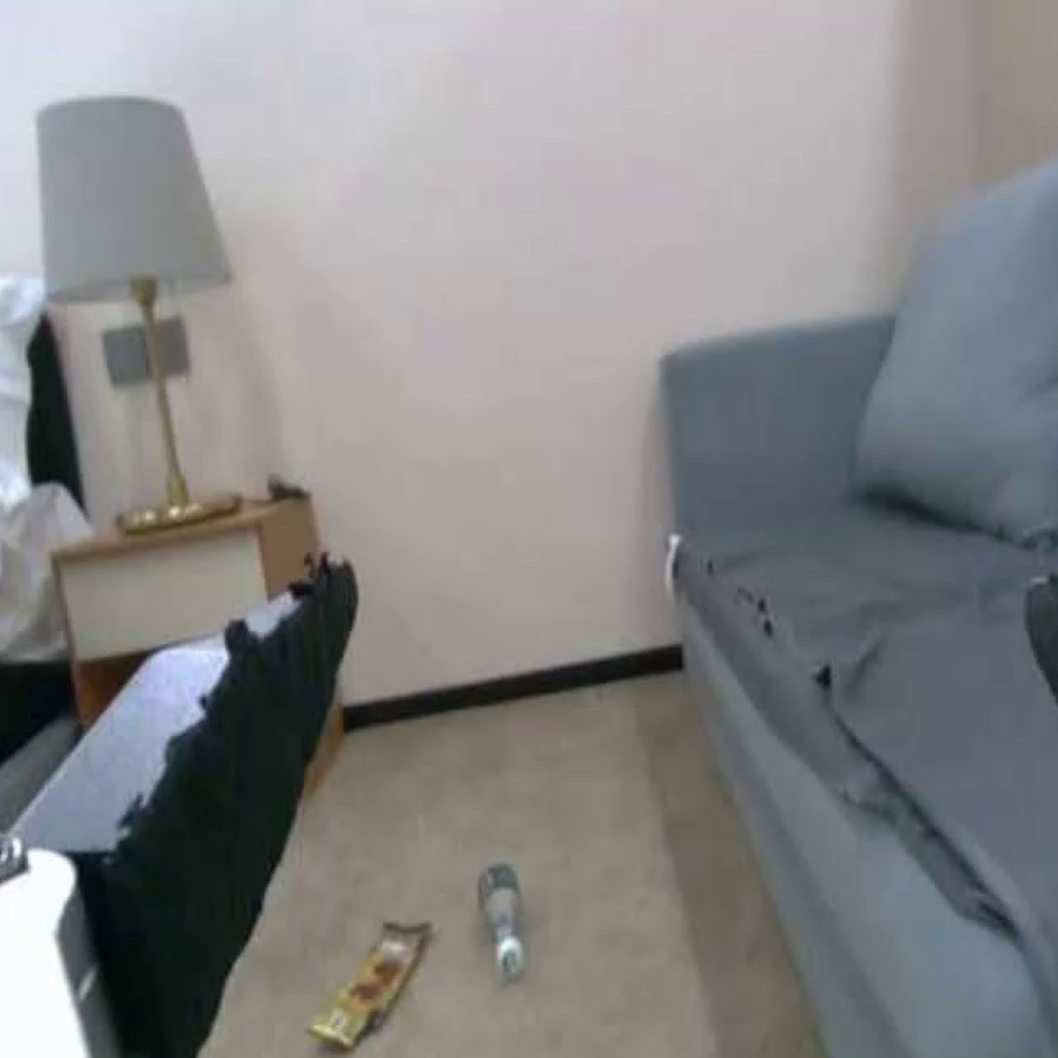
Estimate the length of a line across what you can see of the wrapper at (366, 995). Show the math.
Real size ≈ 20.1 cm
Opposite edges: (330, 1046), (420, 923)
Size in pixels = √((420 − 330)² + (1046 − 923)²) = 152 px
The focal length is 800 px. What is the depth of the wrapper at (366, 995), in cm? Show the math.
Distance from the camera = focal length × real size / size in pixels = 800 × 20.1 / 152 = 105.8 cm
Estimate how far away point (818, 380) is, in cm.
171.7
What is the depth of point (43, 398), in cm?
172.1
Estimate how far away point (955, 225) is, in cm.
145.8
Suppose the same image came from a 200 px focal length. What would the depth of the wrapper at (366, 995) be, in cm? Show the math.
Distance from the camera = focal length × real size / size in pixels = 200 × 20.1 / 152 = 26.4 cm
